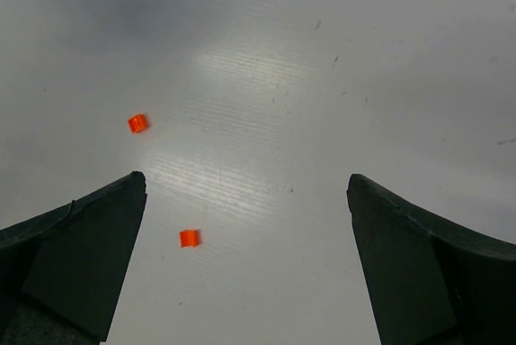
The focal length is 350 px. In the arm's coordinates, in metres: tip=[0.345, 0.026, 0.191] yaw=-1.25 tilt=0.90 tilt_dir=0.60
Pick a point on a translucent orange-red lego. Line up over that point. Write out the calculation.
Translucent orange-red lego: pixel (137, 122)
Going straight down, the gripper lands at: (319, 153)
Offset right in the picture ≈ -0.190 m
Offset up in the picture ≈ 0.028 m
Picture right, in the arm's axes = (cos(yaw), sin(yaw)) = (cos(-1.25), sin(-1.25)) = (0.315, -0.949)
Picture up, in the arm's axes = (-sin(yaw), cos(yaw)) = (0.949, 0.315)
Move = offset right * picture right + offset up * picture up = -0.190 * (0.315, -0.949) + 0.028 * (0.949, 0.315) = (-0.033, 0.189) m
New position = tip + move = (0.345, 0.026) + (-0.033, 0.189) = (0.312, 0.215) m
Distance to move = sqrt((-0.033)^2 + 0.189^2) = 0.192 m
Lined up to begin with (within 0.02 m)? 0.192 >= 0.02, so no
